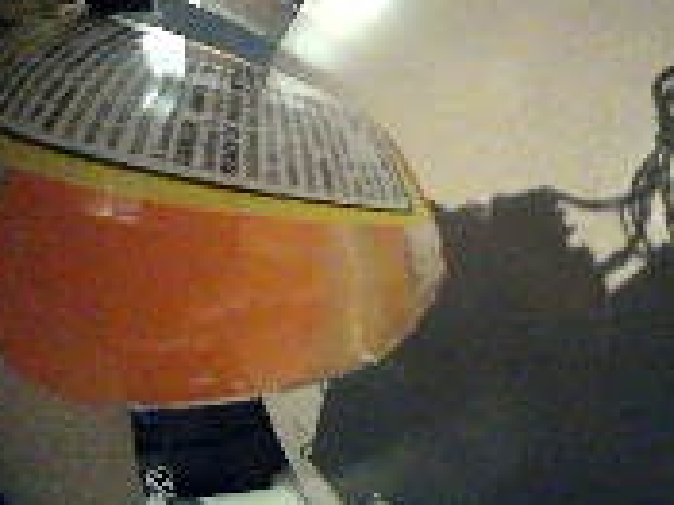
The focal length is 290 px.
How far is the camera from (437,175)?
5.74 inches

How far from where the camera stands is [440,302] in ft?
0.436

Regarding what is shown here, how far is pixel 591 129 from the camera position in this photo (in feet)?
0.249

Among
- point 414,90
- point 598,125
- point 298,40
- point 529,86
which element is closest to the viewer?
point 598,125

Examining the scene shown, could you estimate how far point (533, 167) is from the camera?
0.098m

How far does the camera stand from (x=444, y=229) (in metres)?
0.137

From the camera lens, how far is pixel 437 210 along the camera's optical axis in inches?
5.66

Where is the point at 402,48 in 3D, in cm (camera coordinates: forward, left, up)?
(19.8, -4.3, 16.7)

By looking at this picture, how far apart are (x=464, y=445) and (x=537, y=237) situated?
9.9 centimetres

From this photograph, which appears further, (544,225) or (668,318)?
(544,225)

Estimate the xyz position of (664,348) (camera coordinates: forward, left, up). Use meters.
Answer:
(0.050, -0.096, -0.038)

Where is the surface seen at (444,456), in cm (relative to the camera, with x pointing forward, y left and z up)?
(11.7, -4.2, -9.9)

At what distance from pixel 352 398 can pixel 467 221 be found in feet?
0.433

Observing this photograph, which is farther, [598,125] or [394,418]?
[394,418]

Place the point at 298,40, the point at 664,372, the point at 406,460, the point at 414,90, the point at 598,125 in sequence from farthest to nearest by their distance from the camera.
the point at 298,40 > the point at 414,90 > the point at 406,460 > the point at 598,125 > the point at 664,372

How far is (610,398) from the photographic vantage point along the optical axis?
6.3 centimetres

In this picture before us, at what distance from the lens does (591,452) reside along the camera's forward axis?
0.210ft

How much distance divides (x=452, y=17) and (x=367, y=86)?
95 mm

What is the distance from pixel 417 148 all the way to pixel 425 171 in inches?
0.76

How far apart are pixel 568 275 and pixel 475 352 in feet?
0.170

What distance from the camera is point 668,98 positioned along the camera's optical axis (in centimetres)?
4.7

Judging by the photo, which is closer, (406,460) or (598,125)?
(598,125)

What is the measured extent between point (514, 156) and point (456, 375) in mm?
105
